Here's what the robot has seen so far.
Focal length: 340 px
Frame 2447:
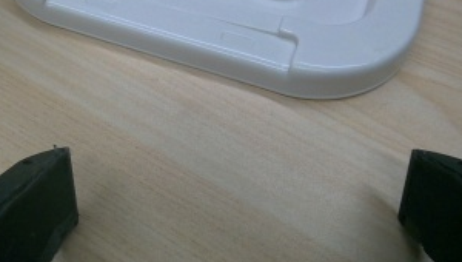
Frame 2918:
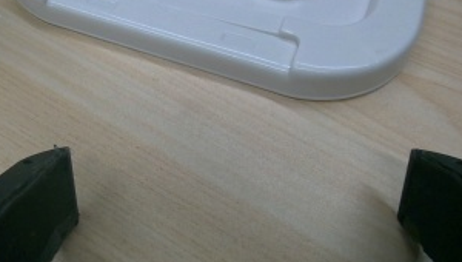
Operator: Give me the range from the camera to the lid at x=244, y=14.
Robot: The lid at x=244, y=14 appears at a camera distance of 4.8 inches.
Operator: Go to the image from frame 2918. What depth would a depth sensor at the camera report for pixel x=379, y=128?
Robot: Pixel x=379, y=128 lies at roughly 4.5 inches from the camera.
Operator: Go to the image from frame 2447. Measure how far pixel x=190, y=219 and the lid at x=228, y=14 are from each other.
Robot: The vector from pixel x=190, y=219 to the lid at x=228, y=14 has a length of 2.9 inches.
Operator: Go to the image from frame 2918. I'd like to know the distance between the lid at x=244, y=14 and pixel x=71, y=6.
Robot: The actual distance between the lid at x=244, y=14 and pixel x=71, y=6 is close to 2.5 inches.
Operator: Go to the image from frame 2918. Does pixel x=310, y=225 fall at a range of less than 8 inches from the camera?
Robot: Yes.
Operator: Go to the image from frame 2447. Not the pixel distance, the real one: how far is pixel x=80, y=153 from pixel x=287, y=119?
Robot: The distance from pixel x=80, y=153 to pixel x=287, y=119 is 2.7 inches.
